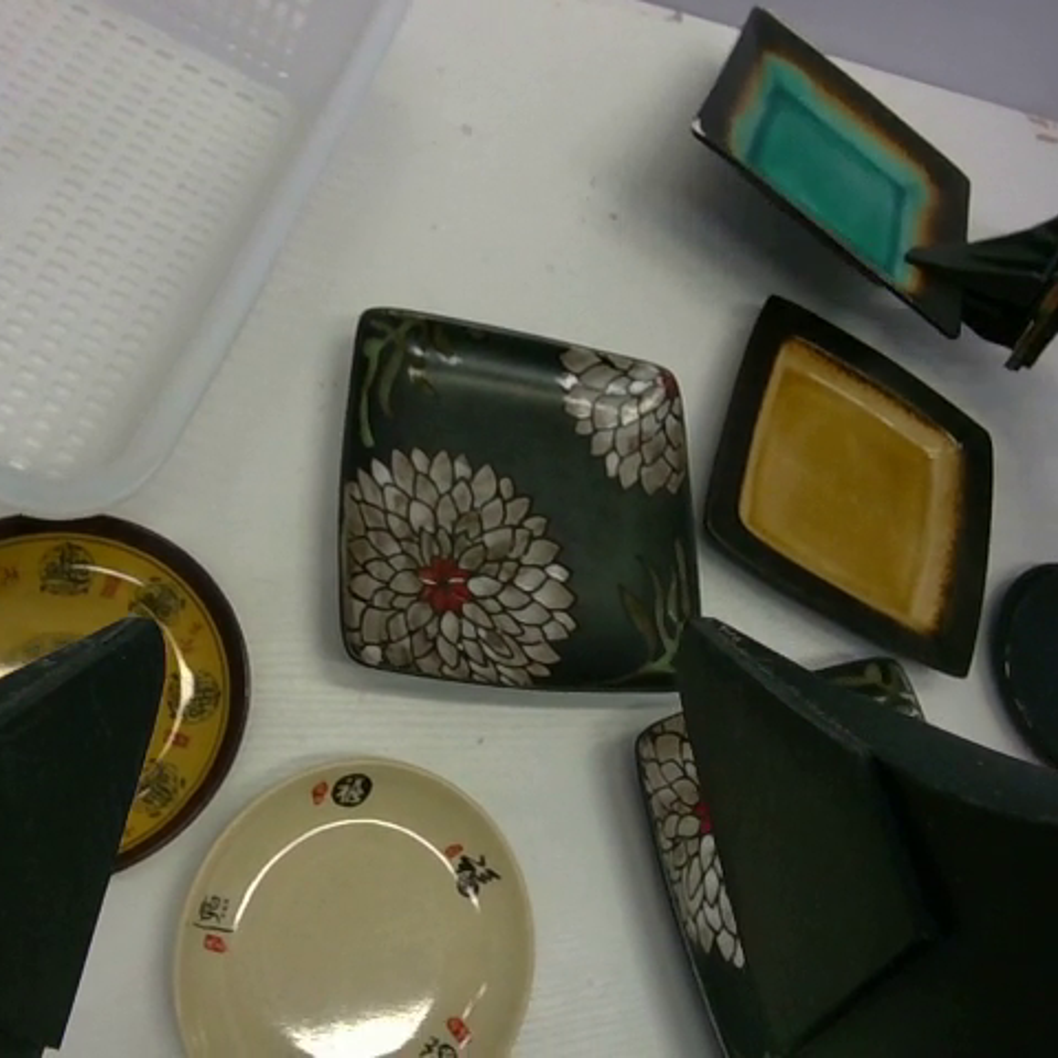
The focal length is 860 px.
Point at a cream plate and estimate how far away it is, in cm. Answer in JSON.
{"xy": [360, 920], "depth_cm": 36.2}
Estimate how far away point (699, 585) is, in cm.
44.8
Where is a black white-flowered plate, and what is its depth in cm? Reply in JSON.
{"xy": [516, 527], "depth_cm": 44.1}
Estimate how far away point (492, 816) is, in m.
0.400
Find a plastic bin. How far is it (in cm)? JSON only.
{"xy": [16, 208], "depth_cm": 40.9}
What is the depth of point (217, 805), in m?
0.360
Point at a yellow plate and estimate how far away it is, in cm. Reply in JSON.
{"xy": [12, 589], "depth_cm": 35.3}
